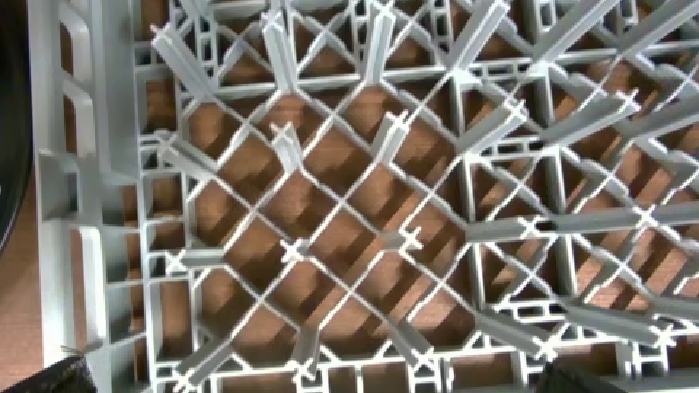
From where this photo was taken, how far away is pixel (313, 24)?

Roughly 29.2 centimetres from the viewpoint.

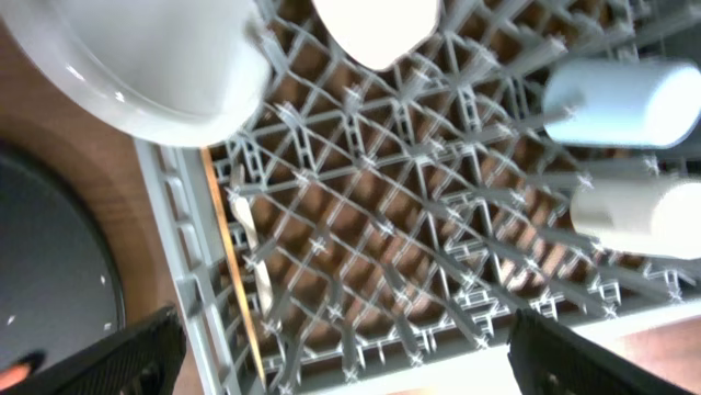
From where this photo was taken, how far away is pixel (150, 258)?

Roughly 36.5 centimetres from the viewpoint.

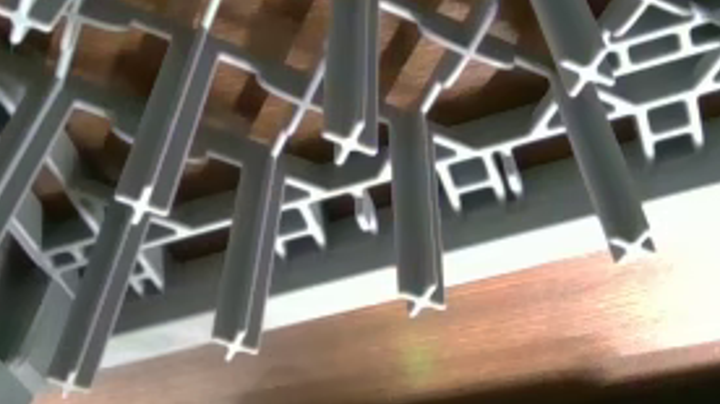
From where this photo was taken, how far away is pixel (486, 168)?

Roughly 29.1 centimetres from the viewpoint.

